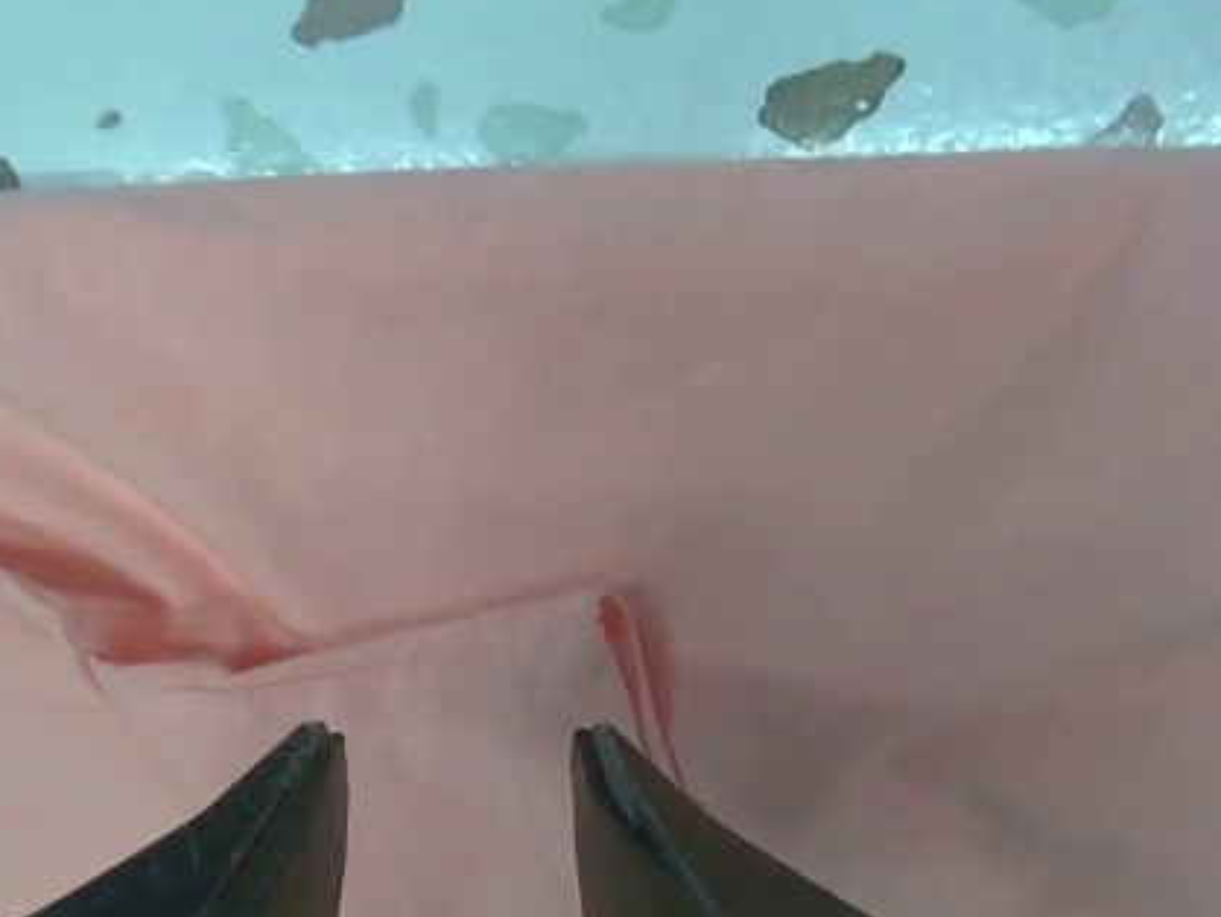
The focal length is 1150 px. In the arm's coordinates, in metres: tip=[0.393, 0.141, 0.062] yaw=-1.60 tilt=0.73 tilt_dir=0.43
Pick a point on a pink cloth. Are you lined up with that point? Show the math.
Pink cloth: at (930, 495)
Where the gripper would land, going straight down: (551, 667)
Offset right in the picture ≈ 0.055 m
Offset up in the picture ≈ 0.031 m
Picture right, in the arm's axes = (cos(yaw), sin(yaw)) = (cos(-1.60), sin(-1.60)) = (-0.029, -1.000)
Picture up, in the arm's axes = (-sin(yaw), cos(yaw)) = (1.000, -0.029)
Move = offset right · picture right + offset up · picture up = 0.055 · (-0.029, -1.000) + 0.031 · (1.000, -0.029) = (0.029, -0.056) m
Goal = tip + move = (0.393, 0.141) + (0.029, -0.056) = (0.422, 0.085) m
Distance to move = √(0.029² + (-0.056)²) = 0.063 m
Lined up (within 0.02 m)? 0.063 ≥ 0.02, so no
